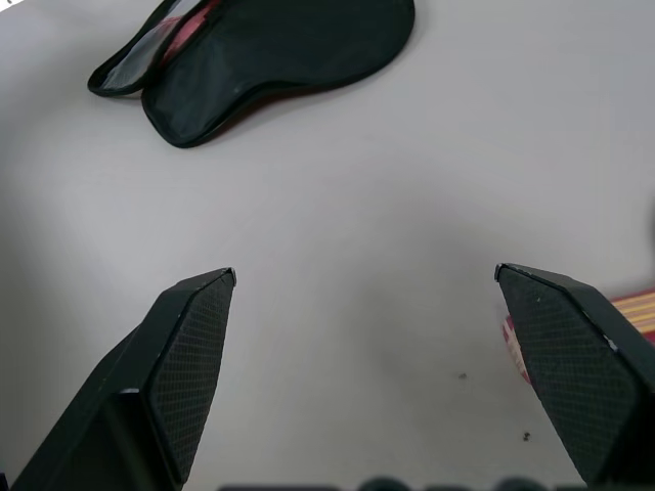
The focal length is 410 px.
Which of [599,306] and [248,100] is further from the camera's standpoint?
[248,100]

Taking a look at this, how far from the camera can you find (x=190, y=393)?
0.073 m

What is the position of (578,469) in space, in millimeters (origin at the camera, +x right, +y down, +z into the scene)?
(46, 40, 72)

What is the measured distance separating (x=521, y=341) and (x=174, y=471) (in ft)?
0.256

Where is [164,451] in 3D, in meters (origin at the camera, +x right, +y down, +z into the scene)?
(-0.025, 0.033, 0.064)

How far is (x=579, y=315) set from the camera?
0.071m

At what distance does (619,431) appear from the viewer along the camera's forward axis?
0.204 feet

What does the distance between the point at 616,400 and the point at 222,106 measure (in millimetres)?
328

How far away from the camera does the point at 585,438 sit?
7.0 cm

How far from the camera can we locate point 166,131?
13.80 inches

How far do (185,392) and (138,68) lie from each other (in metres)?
0.426

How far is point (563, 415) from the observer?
0.076m

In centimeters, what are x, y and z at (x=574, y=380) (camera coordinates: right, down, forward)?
(4.6, 2.4, 7.3)

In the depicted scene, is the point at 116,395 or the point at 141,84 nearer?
the point at 116,395

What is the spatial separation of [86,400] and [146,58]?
1.400ft

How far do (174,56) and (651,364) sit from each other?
43.3 centimetres

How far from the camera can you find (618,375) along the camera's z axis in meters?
0.062

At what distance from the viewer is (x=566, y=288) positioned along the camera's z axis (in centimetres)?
7.8

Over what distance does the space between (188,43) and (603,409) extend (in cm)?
43.2

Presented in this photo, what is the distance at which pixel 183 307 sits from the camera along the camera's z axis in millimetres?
74

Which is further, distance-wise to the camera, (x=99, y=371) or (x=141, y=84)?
(x=141, y=84)
